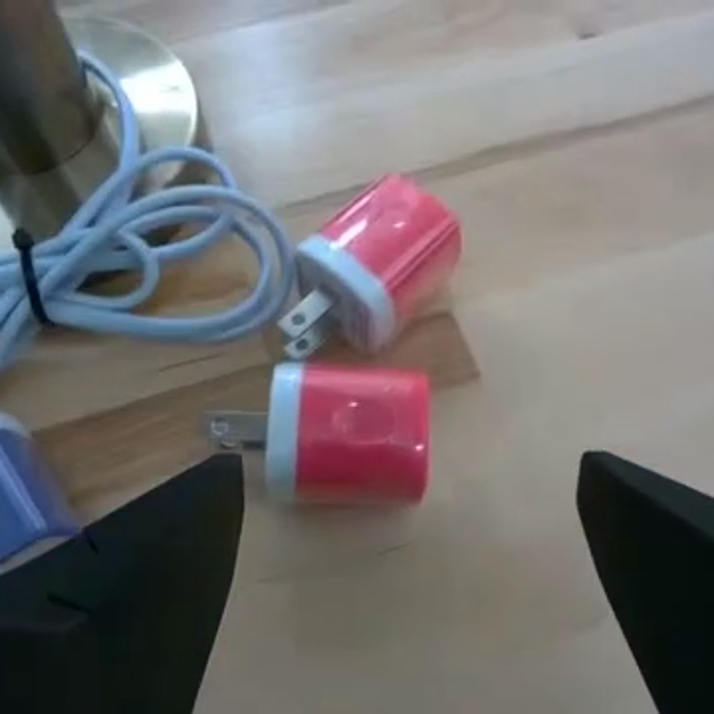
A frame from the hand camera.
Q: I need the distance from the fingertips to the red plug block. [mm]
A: 29 millimeters
